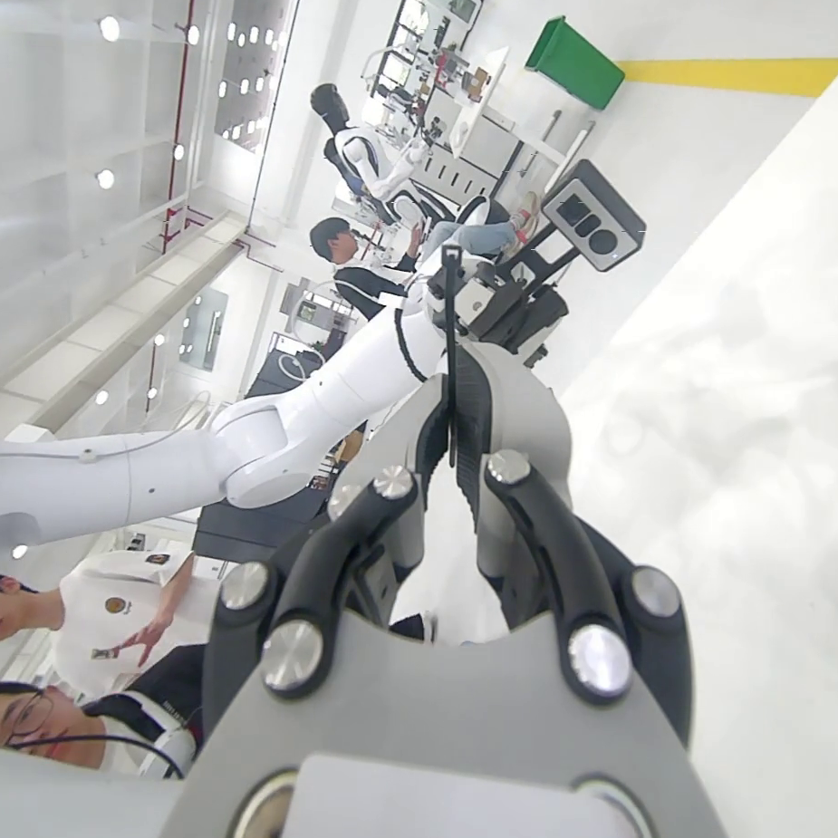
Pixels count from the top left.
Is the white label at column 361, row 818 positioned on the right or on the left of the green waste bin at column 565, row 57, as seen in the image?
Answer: left
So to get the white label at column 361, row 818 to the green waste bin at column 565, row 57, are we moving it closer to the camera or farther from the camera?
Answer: farther
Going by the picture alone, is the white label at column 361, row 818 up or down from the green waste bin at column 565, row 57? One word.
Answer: down
